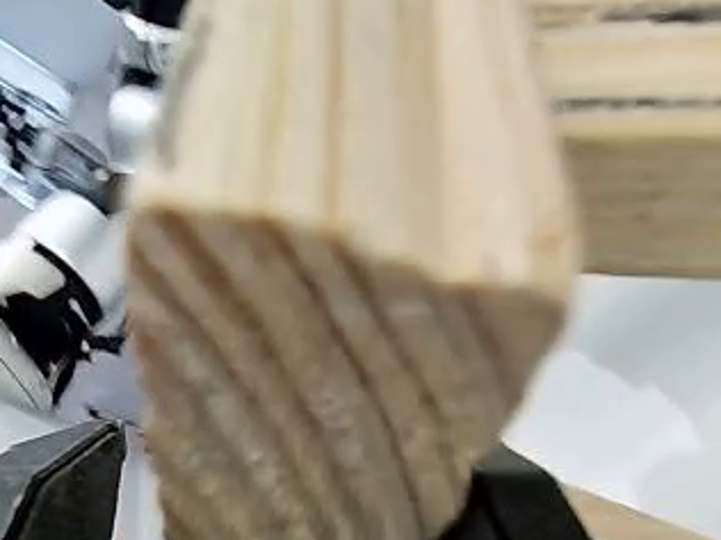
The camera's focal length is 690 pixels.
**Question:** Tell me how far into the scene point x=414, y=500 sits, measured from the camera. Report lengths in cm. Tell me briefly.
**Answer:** 7.0 cm.

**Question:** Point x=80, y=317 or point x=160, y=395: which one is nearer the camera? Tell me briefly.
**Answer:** The nearer one is point x=160, y=395.

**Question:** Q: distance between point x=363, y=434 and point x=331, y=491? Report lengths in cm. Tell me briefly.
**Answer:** It comes to 0.7 cm.

